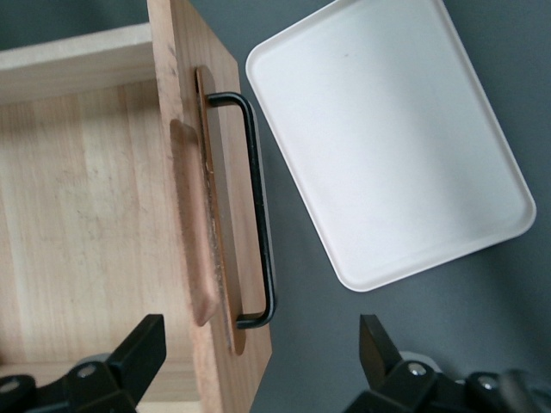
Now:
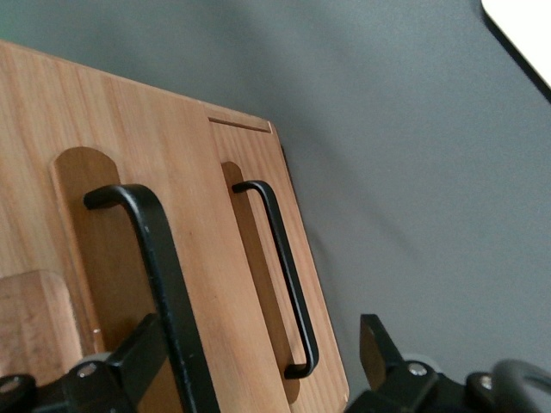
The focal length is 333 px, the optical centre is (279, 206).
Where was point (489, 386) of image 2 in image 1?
on the gripper
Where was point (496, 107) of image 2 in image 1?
hidden
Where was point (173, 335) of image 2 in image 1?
moved
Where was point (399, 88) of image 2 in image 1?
hidden
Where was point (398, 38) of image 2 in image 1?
hidden
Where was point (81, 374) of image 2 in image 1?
on the gripper
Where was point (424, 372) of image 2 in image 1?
on the gripper
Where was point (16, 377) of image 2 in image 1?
on the gripper
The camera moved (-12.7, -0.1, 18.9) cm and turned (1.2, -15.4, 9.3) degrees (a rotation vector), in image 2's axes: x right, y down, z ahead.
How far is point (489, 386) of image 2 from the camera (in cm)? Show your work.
In image 1: it moves with the camera, so can't triangulate
Depth by eye ≈ 8.7 cm
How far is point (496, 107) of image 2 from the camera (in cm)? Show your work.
In image 1: hidden, so can't triangulate
Depth by eye ≈ 30.2 cm
